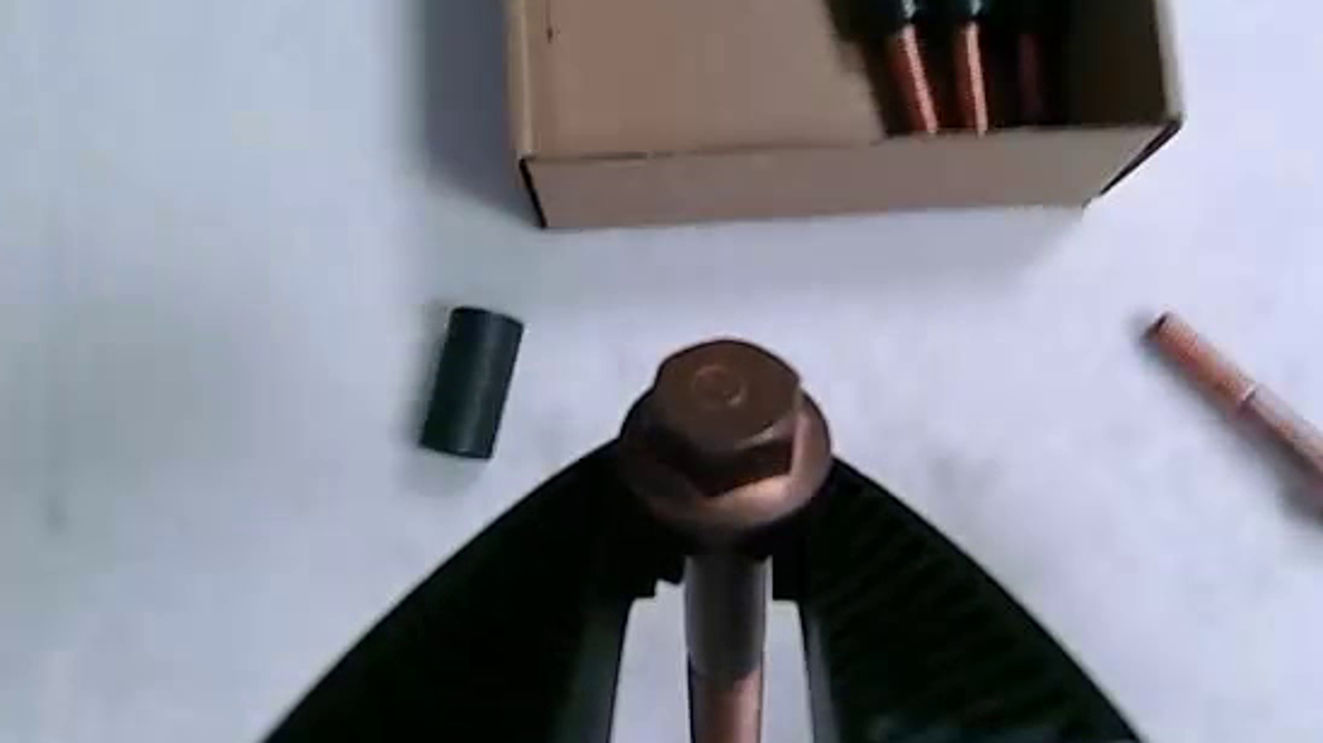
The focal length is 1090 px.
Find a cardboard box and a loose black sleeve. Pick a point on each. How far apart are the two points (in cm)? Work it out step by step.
Cardboard box: at (822, 179), depth ~ 28.7 cm
Loose black sleeve: at (469, 377), depth ~ 28.5 cm
Gap across the image ~ 10.6 cm
Depth gap = 28.7 - 28.5 = 0.2 cm
Straight-line distance = sqrt(gap across the image**2 + depth gap**2) = sqrt(10.6**2 + 0.2**2) = 10.6 cm
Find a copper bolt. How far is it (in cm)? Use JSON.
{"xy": [718, 423], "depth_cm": 11.3}
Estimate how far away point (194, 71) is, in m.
0.307
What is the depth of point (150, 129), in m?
0.301
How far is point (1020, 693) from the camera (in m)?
0.092
